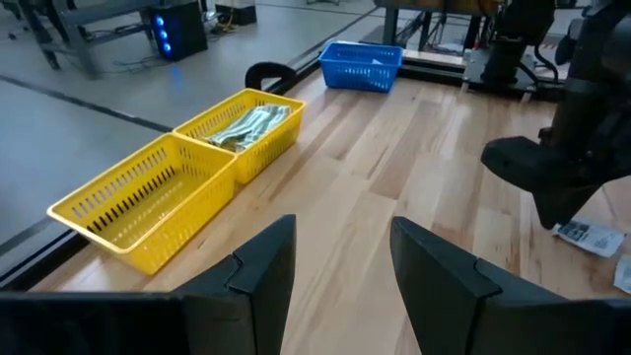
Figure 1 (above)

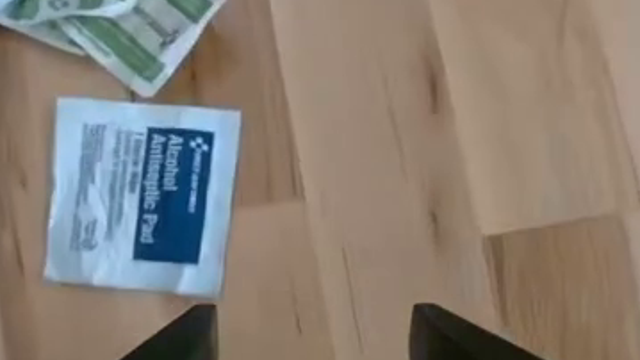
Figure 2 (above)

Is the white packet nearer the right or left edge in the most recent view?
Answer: left
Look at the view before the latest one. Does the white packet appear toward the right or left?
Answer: right
